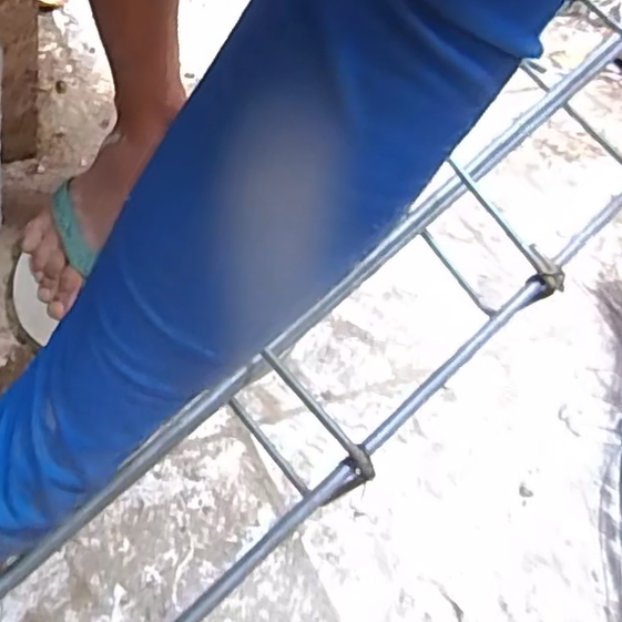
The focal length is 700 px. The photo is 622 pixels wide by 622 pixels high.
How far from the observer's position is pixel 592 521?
574 mm

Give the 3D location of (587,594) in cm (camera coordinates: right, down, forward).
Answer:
(16.6, 17.8, 54.1)

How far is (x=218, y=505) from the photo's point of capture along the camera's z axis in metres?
0.499

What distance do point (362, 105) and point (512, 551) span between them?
433 millimetres

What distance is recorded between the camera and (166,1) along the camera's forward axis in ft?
1.649

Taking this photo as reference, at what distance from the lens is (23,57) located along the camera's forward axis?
0.532 metres

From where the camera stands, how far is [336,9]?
0.178m

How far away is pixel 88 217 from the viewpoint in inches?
21.25

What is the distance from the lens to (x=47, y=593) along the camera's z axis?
431 mm

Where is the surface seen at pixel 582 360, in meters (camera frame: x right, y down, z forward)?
(0.210, 0.033, 0.664)

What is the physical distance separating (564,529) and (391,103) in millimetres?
450

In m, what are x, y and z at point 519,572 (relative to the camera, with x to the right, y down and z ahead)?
(0.125, 0.167, 0.539)

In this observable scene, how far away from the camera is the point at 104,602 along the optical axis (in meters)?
0.440

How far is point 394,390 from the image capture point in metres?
0.601
